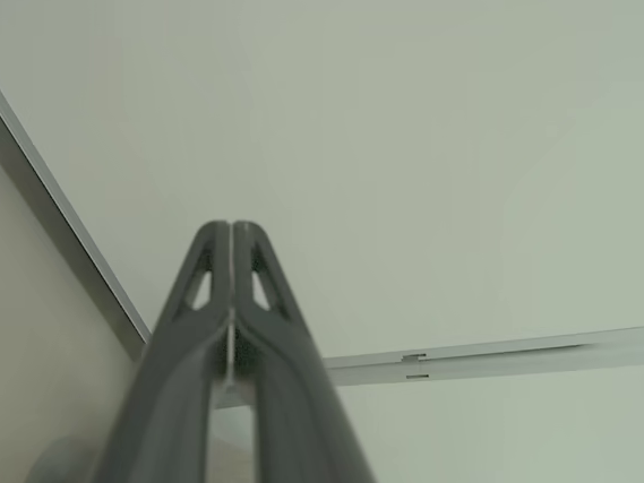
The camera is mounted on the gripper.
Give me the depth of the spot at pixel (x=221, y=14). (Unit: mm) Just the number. 526
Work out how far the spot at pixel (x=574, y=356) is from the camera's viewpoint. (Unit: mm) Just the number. 854
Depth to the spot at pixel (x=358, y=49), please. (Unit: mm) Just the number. 553
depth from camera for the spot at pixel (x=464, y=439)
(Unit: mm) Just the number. 996
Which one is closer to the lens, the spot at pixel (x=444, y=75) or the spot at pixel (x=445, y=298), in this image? spot at pixel (x=444, y=75)
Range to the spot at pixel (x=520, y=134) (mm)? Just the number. 615
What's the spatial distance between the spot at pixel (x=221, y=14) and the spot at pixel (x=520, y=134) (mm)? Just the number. 333
